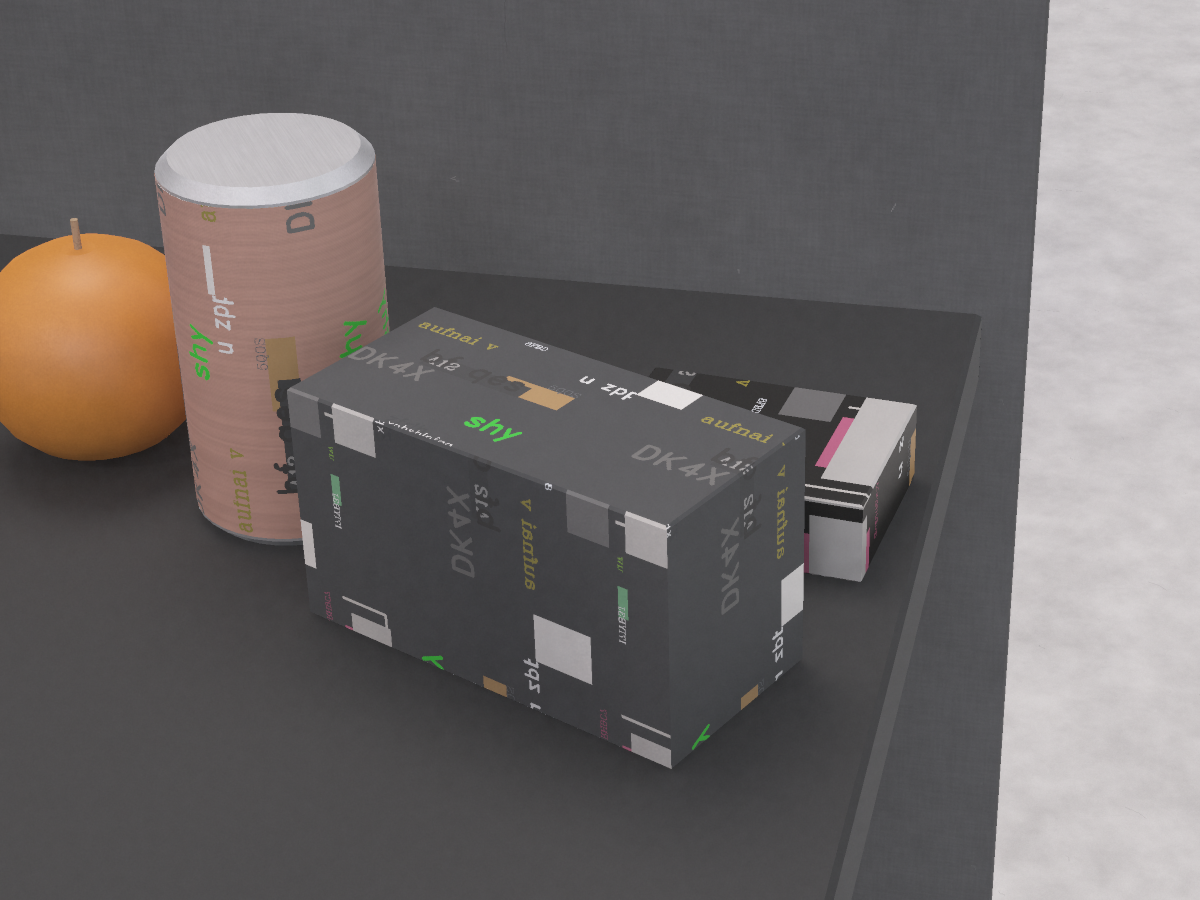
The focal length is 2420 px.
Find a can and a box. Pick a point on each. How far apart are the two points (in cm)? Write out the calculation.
Can: at (265, 295), depth ≈ 71.2 cm
Box: at (554, 528), depth ≈ 64.2 cm
Gap across the image ≈ 10.9 cm
Depth gap = 71.2 − 64.2 = 7.0 cm
Distance = √(gap across the image² + depth gap²) = √(10.9² + 7.0²) = 13.0 cm
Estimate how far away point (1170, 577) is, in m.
2.161
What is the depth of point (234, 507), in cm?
75.3
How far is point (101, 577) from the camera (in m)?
0.747
